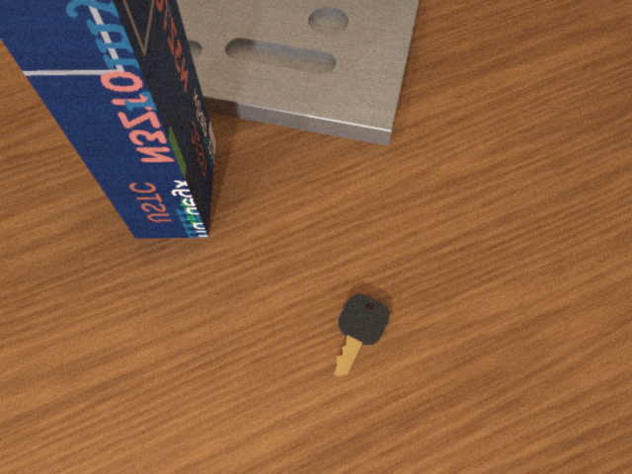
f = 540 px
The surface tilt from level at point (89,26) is 90 deg.
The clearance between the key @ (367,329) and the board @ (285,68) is 91 mm.
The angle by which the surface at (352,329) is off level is 1 deg.
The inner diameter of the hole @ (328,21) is 24 mm.
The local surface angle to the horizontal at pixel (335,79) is 0 deg.
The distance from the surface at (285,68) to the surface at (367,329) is 156 mm.
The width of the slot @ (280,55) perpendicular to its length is 17 mm.
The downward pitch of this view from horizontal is 63 deg.
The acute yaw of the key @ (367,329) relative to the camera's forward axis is 27 deg.
